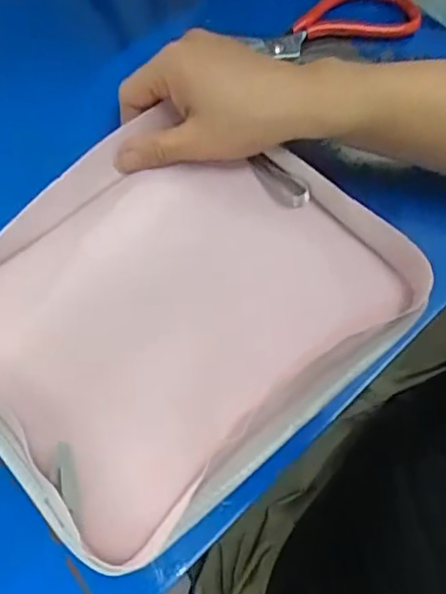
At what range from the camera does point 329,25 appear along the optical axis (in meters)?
0.493

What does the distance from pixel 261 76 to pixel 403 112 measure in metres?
0.093

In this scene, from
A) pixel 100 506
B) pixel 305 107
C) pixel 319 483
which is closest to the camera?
pixel 100 506

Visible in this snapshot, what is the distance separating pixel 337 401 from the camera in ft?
1.235

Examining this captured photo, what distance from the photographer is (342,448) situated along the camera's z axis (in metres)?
0.493

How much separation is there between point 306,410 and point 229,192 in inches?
6.34

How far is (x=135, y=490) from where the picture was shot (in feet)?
1.127

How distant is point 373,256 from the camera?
1.305 feet

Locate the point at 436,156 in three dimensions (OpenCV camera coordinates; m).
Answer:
(0.142, -0.093, 0.398)

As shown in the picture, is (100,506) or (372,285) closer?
(100,506)

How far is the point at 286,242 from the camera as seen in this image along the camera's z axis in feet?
1.319

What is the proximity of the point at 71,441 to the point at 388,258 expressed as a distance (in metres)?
0.244

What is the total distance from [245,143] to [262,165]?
0.021m

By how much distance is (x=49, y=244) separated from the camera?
40.2 cm

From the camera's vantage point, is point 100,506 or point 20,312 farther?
point 20,312

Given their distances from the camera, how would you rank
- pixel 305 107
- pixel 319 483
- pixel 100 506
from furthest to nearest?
pixel 319 483 → pixel 305 107 → pixel 100 506

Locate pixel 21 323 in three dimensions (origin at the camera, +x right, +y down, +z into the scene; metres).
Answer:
(-0.140, 0.019, 0.383)

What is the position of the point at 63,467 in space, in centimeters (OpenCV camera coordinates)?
(-9.9, 10.6, 33.9)

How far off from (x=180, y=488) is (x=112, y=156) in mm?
238

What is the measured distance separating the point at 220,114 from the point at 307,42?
0.497 feet

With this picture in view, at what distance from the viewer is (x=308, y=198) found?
405 mm

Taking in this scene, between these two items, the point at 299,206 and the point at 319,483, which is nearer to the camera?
the point at 299,206

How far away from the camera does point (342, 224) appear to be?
0.406 metres
